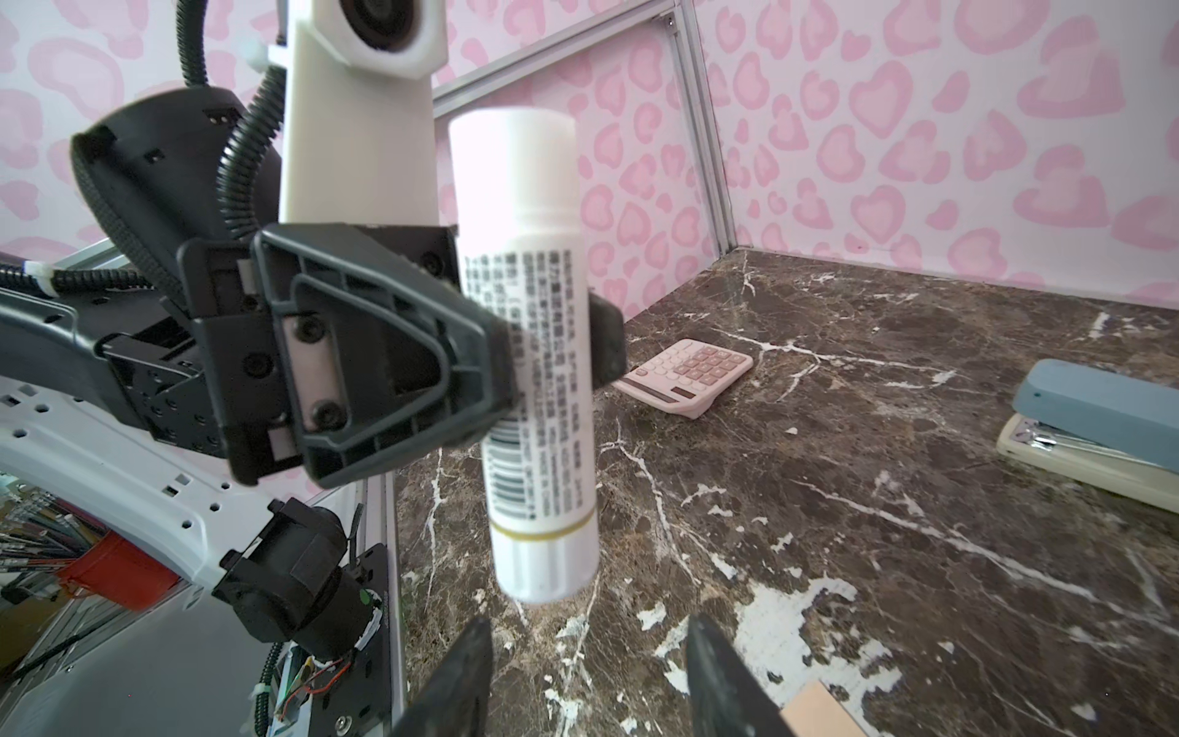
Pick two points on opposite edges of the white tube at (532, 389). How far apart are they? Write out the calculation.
True size ~ 8.9 cm
Edges: (509, 108), (550, 601)
Size in the image = sqrt((550 - 509)**2 + (601 - 108)**2) = 495 px
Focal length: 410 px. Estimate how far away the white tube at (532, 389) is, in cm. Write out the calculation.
Distance from the camera = focal length * true size / size in the image = 410 * 8.9 / 495 = 7.4 cm
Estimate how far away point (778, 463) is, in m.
0.386
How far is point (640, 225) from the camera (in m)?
0.771
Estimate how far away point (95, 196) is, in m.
0.154
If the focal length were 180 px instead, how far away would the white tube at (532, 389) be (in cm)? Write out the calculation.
Distance from the camera = focal length * true size / size in the image = 180 * 8.9 / 495 = 3.2 cm
